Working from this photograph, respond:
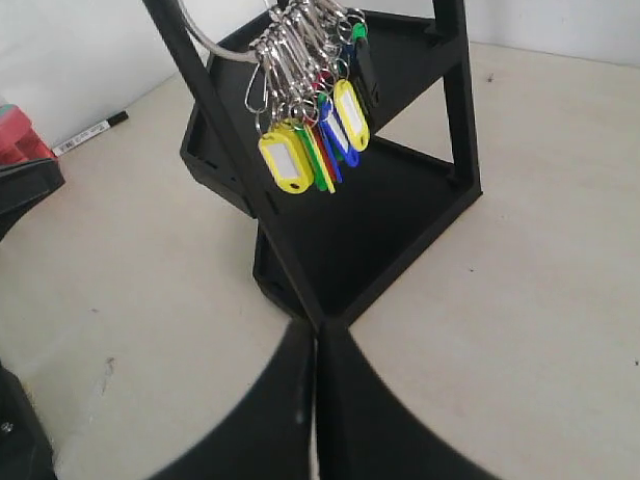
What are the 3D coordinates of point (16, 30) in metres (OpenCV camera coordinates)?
(-0.459, -0.317, 0.767)

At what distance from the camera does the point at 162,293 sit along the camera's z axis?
0.559 meters

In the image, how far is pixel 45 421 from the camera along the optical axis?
19.11 inches

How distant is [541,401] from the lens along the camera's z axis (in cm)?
37.2

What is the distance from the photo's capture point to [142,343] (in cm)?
51.8

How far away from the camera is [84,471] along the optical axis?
43.8cm

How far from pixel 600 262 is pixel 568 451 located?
0.166 metres

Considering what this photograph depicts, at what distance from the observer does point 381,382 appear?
0.293 ft

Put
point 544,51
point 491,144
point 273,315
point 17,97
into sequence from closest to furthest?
point 273,315 < point 491,144 < point 544,51 < point 17,97

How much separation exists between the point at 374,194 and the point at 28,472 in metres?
0.403

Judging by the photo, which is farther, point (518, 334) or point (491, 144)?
point (491, 144)

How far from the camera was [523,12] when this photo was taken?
25.43 inches

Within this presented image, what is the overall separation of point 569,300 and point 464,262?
0.302 ft

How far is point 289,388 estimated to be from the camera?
0.086 m

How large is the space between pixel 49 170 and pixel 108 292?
208 mm

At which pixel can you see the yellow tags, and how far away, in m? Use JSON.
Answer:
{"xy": [286, 163], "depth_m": 0.304}

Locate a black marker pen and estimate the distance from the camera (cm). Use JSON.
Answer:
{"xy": [92, 132], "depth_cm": 87.2}

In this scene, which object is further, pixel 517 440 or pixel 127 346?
pixel 127 346

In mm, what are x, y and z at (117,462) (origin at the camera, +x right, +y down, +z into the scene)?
(-167, 184, 435)
